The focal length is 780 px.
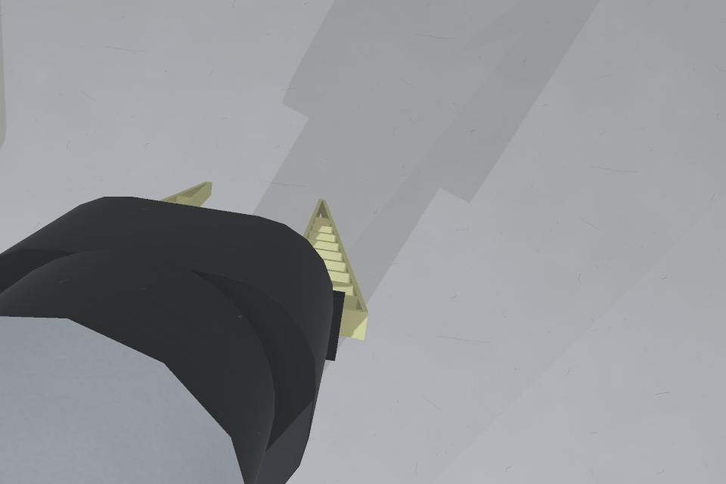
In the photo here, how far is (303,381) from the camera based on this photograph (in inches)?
6.62

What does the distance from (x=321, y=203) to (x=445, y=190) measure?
0.22 m

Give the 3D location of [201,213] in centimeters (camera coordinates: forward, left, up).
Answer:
(20.1, 4.2, 0.7)

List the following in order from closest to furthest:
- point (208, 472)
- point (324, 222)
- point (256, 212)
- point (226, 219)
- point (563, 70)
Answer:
point (208, 472)
point (226, 219)
point (324, 222)
point (256, 212)
point (563, 70)

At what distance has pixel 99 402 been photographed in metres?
0.10

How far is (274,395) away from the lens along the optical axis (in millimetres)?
165

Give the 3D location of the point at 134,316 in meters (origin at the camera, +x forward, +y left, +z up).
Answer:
(0.132, 0.039, -0.013)

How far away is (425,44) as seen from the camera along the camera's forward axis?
1.909ft

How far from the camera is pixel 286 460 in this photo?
0.570 feet

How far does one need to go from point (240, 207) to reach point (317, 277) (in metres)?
0.35

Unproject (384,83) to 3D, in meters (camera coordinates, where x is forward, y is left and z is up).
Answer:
(0.570, -0.016, 0.116)

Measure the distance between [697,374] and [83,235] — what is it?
1.411 ft

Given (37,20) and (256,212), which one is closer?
(256,212)

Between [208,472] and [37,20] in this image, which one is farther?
[37,20]

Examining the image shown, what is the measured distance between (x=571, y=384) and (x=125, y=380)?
421 millimetres

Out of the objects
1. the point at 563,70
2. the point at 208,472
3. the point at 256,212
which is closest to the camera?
the point at 208,472

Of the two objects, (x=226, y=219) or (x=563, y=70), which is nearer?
(x=226, y=219)

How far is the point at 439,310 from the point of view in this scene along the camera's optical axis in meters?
0.51

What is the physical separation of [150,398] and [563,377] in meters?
0.42

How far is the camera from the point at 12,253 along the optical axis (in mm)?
163

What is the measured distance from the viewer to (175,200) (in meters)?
0.31

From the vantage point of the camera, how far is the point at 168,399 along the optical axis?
0.11 metres

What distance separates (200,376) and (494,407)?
0.38 metres
